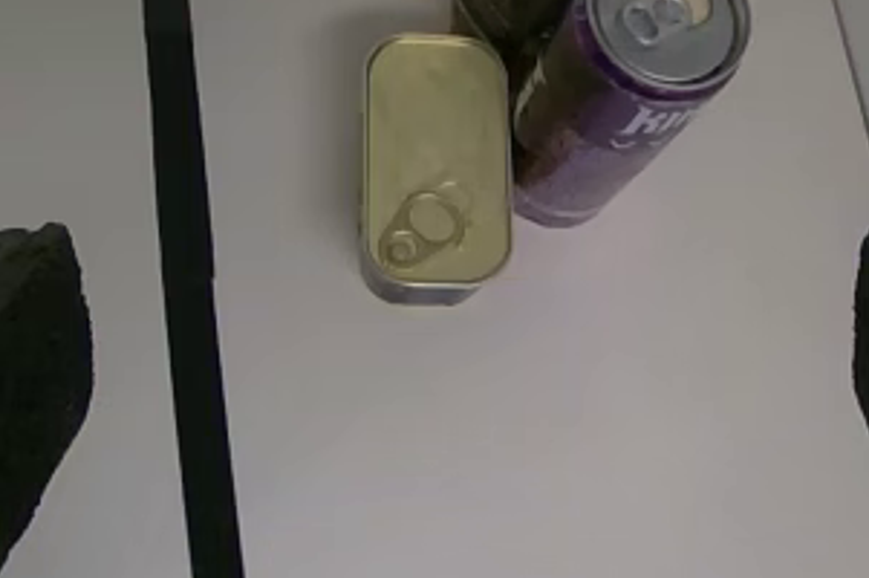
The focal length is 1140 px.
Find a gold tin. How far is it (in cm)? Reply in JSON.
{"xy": [440, 140], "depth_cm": 43.5}
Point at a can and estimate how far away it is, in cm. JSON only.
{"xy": [651, 39], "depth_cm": 35.3}
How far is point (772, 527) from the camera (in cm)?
46.7
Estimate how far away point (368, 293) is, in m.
0.458
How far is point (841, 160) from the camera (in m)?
0.530
